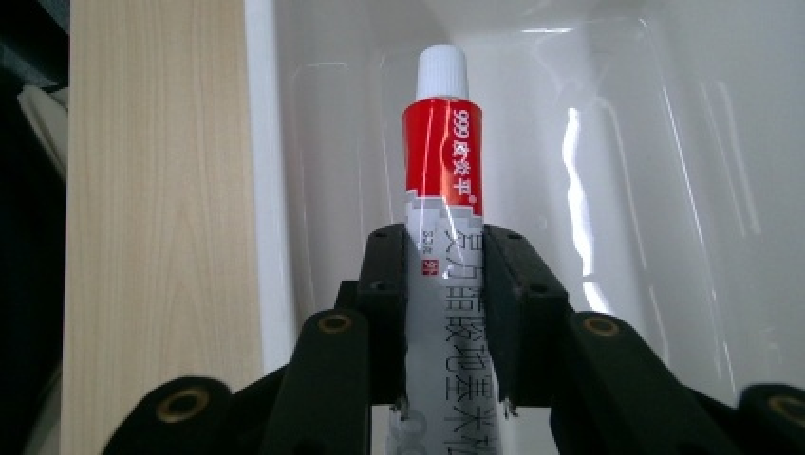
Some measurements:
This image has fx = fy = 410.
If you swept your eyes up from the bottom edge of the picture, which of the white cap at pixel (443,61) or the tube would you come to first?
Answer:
the tube
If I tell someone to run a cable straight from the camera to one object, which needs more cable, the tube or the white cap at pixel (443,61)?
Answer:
the white cap
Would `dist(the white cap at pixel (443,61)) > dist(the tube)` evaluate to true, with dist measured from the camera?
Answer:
yes
